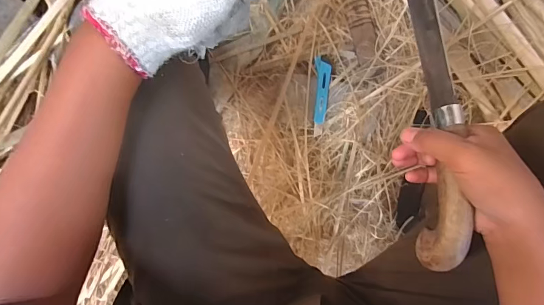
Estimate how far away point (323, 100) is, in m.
0.742
